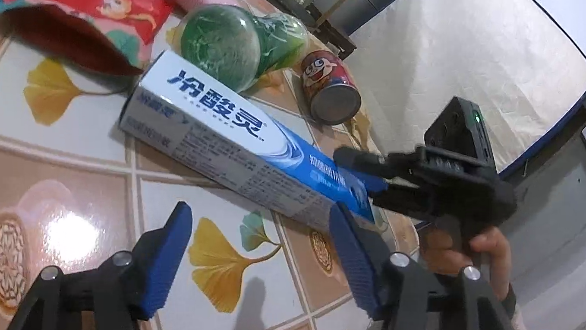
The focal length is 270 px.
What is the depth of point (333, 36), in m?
1.457
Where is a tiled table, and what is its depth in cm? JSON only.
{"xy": [42, 163], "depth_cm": 9.5}
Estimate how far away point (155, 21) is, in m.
0.216
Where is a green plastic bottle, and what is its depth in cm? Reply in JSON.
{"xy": [237, 46], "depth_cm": 17.1}
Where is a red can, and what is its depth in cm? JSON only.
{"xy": [329, 90], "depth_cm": 29.5}
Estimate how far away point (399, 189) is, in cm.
20.6
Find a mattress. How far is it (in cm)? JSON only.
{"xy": [474, 59], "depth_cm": 121.6}
